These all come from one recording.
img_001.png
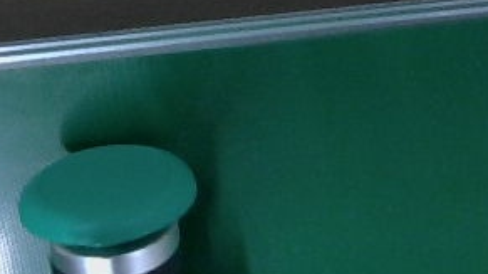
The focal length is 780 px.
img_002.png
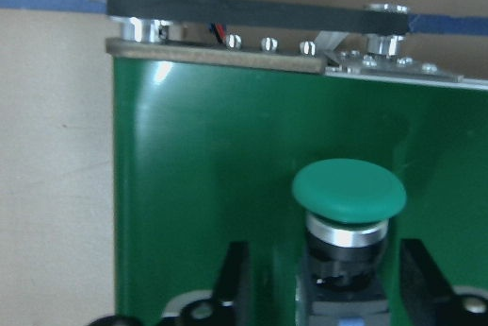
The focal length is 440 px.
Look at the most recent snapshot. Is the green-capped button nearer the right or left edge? right
